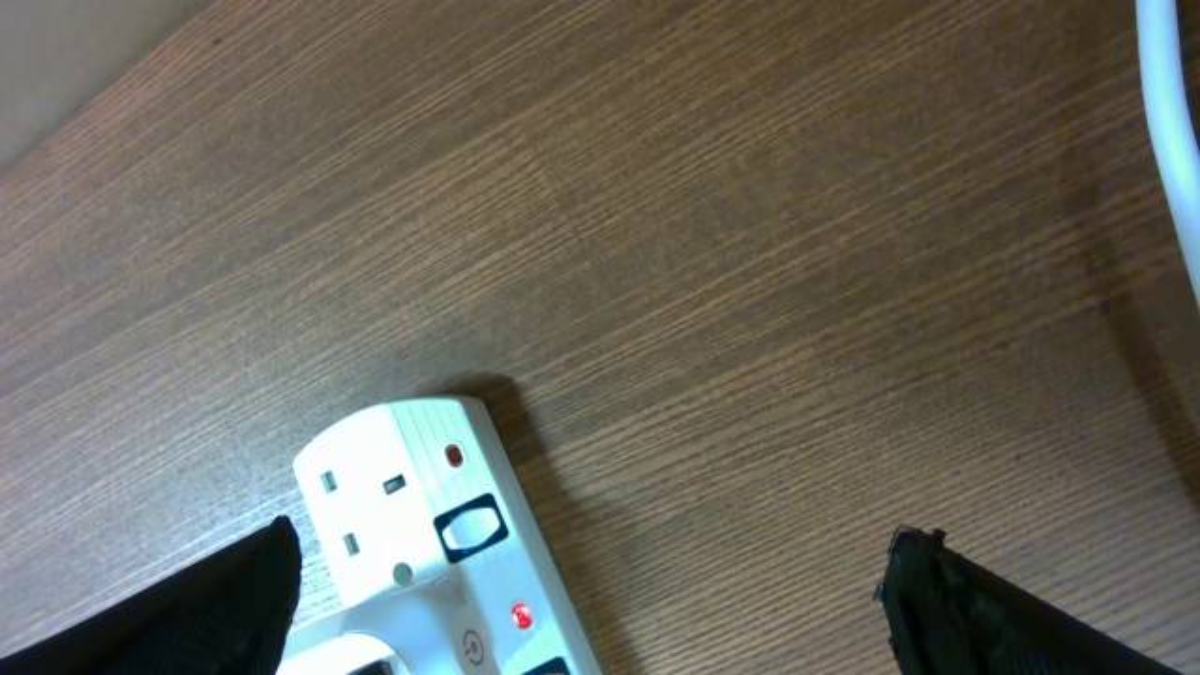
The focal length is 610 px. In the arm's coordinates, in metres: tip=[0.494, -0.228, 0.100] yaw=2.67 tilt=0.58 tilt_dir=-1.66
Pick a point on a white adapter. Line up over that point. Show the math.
White adapter: pixel (456, 602)
Going straight down, the gripper lands at: (673, 477)
Offset right in the image ~ -0.056 m
Offset up in the image ~ -0.033 m
Image right, in the arm's axes = (cos(yaw), sin(yaw)) = (cos(2.67), sin(2.67)) = (-0.891, 0.454)
Image up, in the arm's axes = (-sin(yaw), cos(yaw)) = (-0.454, -0.891)
Move = offset right * image right + offset up * image up = -0.056 * (-0.891, 0.454) + (-0.033) * (-0.454, -0.891) = (0.065, 0.004) m
Target = tip + move = (0.494, -0.228) + (0.065, 0.004) = (0.559, -0.224) m
Length of the move = sqrt(0.065**2 + 0.004**2) = 0.065 m
Lined up before moving (within 0.02 m)? 0.065 >= 0.02, so no
